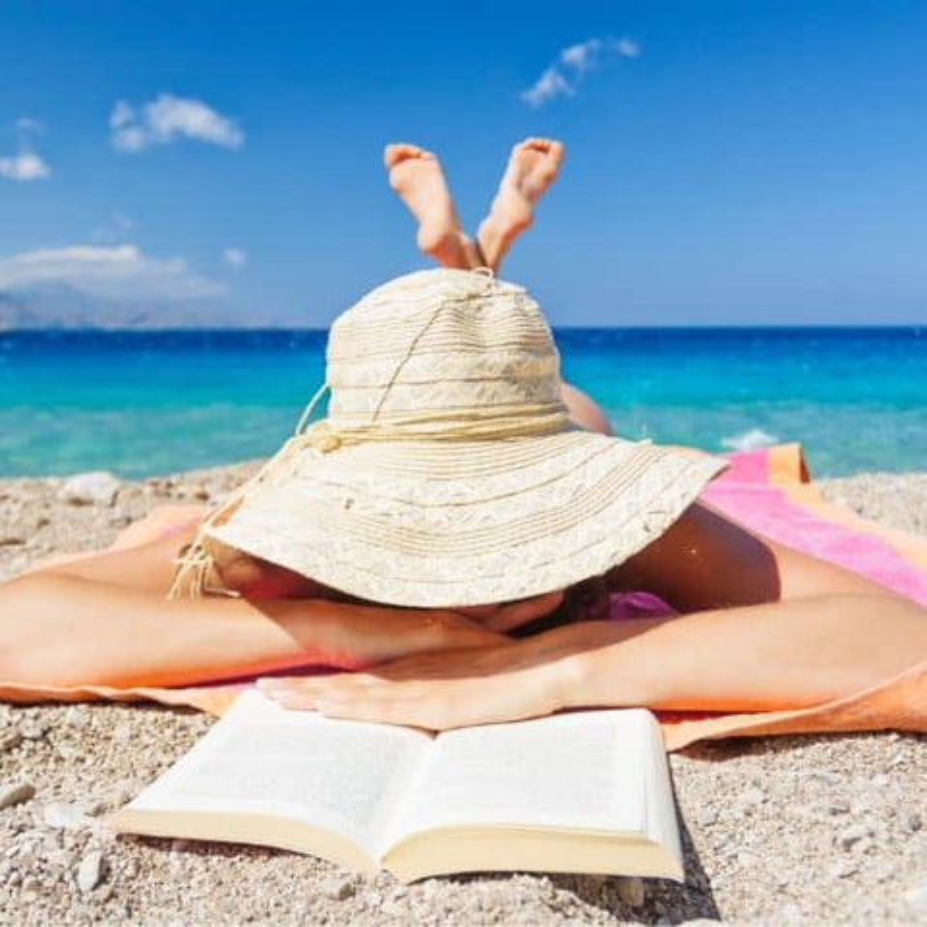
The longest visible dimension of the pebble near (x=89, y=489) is 3.0 inches.
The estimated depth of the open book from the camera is 31.9 inches.
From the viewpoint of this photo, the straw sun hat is 36.7 inches away.
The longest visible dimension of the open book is 11.2 inches.
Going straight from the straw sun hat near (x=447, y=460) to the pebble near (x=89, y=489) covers 42.5 inches.
